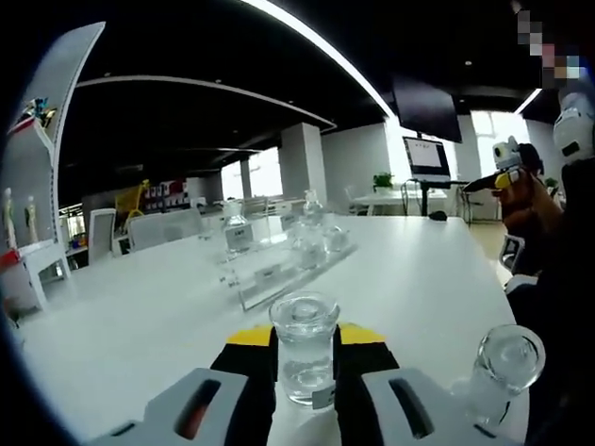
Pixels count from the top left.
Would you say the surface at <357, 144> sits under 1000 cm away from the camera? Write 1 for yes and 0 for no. 1
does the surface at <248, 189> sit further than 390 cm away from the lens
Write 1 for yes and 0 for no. 1
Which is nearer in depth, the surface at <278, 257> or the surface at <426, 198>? The surface at <278, 257>
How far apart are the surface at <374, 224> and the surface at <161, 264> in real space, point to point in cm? 79.3 cm
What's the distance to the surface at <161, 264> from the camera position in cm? 51.7 cm
